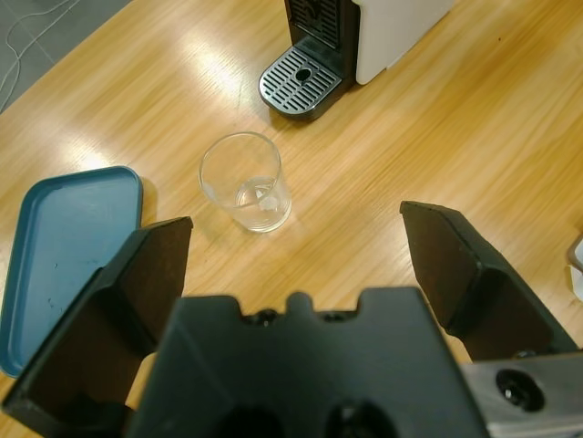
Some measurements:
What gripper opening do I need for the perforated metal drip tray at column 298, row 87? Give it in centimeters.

Approx. 8.5 cm

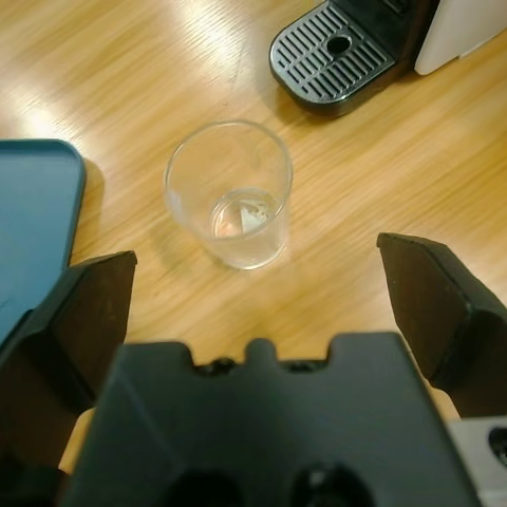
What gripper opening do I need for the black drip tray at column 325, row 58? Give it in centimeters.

Approx. 7.9 cm

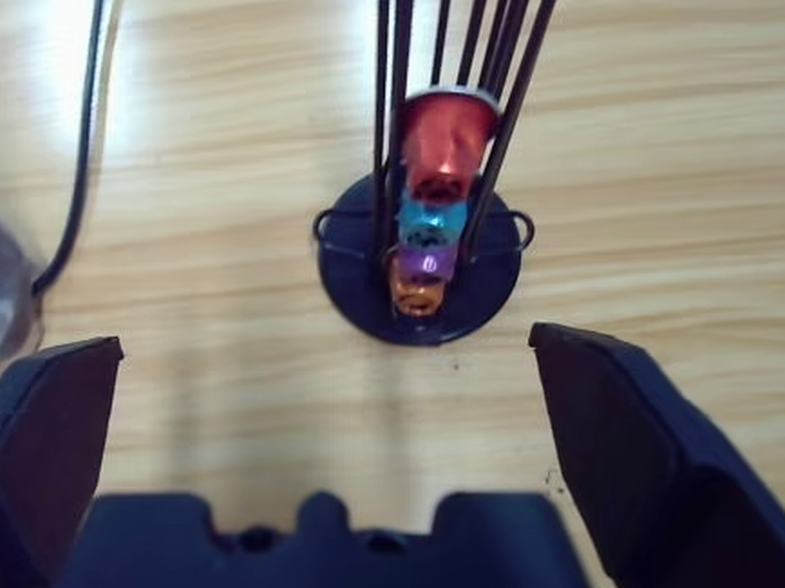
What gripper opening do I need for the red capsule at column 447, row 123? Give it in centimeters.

Approx. 2.5 cm

